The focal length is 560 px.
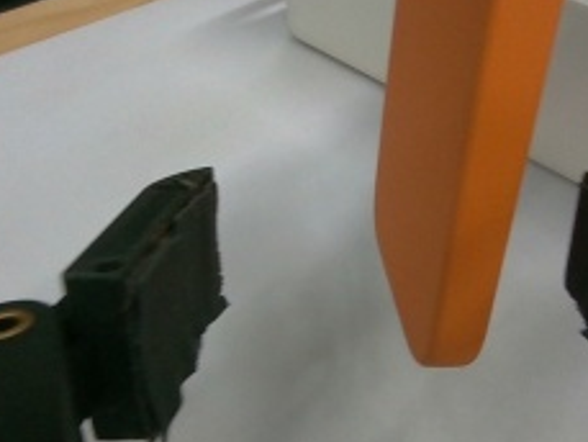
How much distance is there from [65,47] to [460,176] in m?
0.351

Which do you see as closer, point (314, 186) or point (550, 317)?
point (550, 317)

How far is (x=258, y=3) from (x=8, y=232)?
246 mm

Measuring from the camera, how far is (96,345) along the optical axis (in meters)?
0.073

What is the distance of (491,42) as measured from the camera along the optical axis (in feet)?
0.274

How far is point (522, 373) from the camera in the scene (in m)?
0.213

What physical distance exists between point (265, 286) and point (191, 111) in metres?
0.132

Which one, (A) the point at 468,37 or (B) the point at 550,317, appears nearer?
(A) the point at 468,37

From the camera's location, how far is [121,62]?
1.191ft

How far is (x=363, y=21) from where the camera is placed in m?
0.317

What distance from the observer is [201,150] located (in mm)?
304

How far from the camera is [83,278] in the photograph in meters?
0.070

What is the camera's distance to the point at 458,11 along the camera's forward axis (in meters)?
0.096

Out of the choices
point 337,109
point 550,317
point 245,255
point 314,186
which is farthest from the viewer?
point 337,109

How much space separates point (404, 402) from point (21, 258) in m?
0.175

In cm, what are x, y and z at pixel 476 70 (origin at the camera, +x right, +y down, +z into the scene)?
(3.0, -2.4, 8.7)

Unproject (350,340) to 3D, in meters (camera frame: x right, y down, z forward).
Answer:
(0.023, 0.048, 0.225)

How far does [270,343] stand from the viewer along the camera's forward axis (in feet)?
0.740

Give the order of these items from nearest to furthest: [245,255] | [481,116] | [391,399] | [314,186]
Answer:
[481,116] → [391,399] → [245,255] → [314,186]

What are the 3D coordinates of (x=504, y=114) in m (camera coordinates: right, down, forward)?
(0.035, -0.018, 0.089)

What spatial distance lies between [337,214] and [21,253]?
143 millimetres

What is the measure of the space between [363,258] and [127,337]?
0.615 feet
